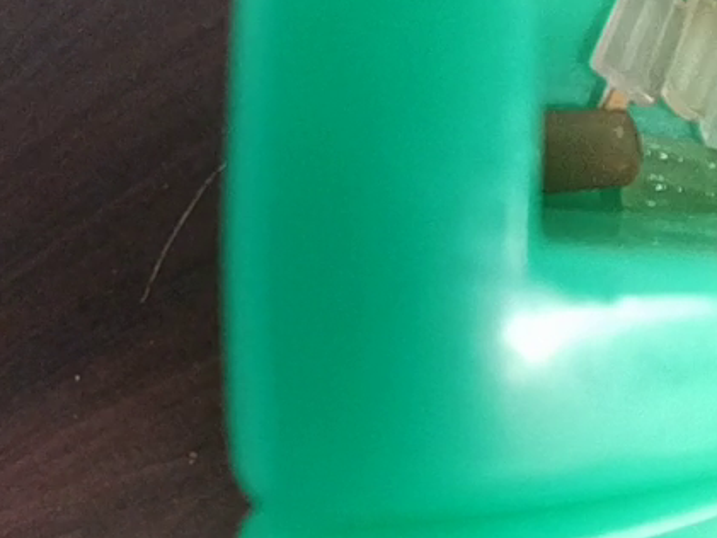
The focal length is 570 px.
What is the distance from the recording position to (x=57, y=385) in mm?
183

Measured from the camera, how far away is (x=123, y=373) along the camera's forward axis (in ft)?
0.607

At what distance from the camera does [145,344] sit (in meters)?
0.186

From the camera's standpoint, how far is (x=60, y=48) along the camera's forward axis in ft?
0.615

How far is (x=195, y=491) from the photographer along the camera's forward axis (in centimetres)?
18.5

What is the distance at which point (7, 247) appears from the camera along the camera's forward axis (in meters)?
0.183

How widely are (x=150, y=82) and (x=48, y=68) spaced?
44 millimetres

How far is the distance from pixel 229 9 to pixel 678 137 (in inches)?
6.26

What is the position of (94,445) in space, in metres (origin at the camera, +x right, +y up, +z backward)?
(-0.094, -0.063, -0.183)

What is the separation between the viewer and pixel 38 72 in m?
0.187

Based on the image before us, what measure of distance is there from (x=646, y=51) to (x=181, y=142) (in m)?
0.149

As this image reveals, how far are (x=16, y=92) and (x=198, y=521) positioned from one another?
175 millimetres

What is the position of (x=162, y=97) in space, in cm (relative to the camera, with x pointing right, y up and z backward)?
(-6.9, 6.2, -19.0)

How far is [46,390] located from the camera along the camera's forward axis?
18.2 centimetres

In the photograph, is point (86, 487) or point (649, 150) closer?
point (649, 150)

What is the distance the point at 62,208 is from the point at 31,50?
6.7 centimetres

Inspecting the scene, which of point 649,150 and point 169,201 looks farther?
point 169,201

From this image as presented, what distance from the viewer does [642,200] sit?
0.332ft

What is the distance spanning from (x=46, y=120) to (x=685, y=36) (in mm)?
202

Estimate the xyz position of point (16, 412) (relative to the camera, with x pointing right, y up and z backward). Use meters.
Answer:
(-0.126, -0.052, -0.181)

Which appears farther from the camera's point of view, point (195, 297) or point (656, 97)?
point (195, 297)
